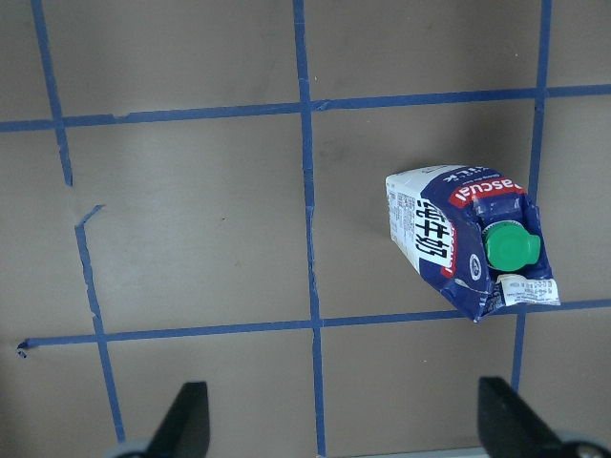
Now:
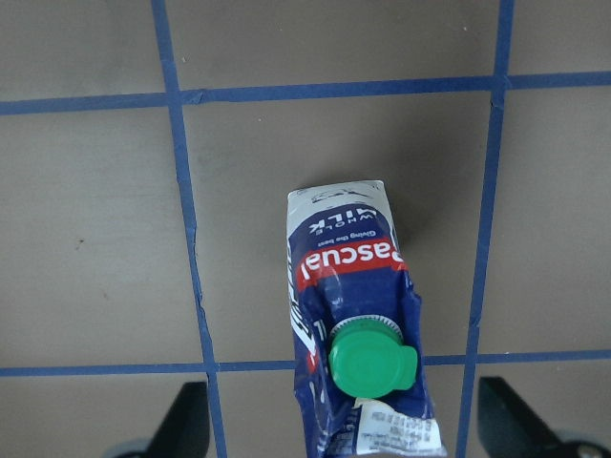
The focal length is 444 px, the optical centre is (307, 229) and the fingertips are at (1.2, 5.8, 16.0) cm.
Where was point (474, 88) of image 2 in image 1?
[523, 96]
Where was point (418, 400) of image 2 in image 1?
[541, 269]
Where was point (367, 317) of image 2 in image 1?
[505, 221]
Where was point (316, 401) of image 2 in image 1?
[469, 283]
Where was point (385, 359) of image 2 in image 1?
[520, 243]
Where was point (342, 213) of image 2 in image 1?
[465, 170]
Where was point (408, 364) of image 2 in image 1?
[535, 246]
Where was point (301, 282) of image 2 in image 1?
[459, 203]
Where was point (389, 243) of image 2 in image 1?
[509, 180]
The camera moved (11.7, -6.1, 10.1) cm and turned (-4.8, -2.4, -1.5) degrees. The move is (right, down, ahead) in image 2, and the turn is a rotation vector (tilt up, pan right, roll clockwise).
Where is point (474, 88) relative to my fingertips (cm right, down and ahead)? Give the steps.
In image 1: (523, 96)
Lens distortion: small
With the camera's turn undone = (523, 96) rotated by (4.8, 2.4, 1.5) degrees = (557, 57)
Shift in x = 557 − 474 = 83 px
Pixels from centre = 557 − 307 = 250 px
Depth = (focal length × move right − pixels from centre × move ahead) / shift = (444 × 11.7 − 250 × 10.1) / 83 = (5194.8 − 2525) / 83 = 2669.8 / 83 = 32.2 cm
Right of the camera = (x − centre x) × depth / focal length = (474 − 307) × 32.2 / 444 = 12.1 cm
Down from the camera = (y − centre y) × depth / focal length = (88 − 229) × 32.2 / 444 = -10.2 cm
Offset = (right, down, depth) − fingertips = (12.1, -10.2, 32.2) − (1.2, 5.8, 16.0) = (10.9, -16.0, 16.2) cm
Would the fingertips close on that exact spot? no
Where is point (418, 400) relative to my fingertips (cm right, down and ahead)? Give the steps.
In image 1: (541, 269)
Lens distortion: small
With the camera's turn undone = (541, 269) rotated by (4.8, 2.4, 1.5) degrees = (563, 239)
Shift in y = 239 − 400 = -161 px
Pixels from centre = 239 − 229 = 10 px
Depth = (focal length × move down − pixels from centre × move ahead) / shift = (444 × (-6.1) − 10 × 10.1) / (-161) = (-2708.4 − 101) / (-161) = -2809.4 / (-161) = 17.4 cm
Right of the camera = (x − centre x) × depth / focal length = (418 − 307) × 17.4 / 444 = 4.3 cm
Down from the camera = (y − centre y) × depth / focal length = (400 − 229) × 17.4 / 444 = 6.7 cm
Offset = (right, down, depth) − fingertips = (4.3, 6.7, 17.4) − (1.2, 5.8, 16.0) = (3.1, 0.9, 1.4) cm
Would the fingertips close on that exact spot? maybe
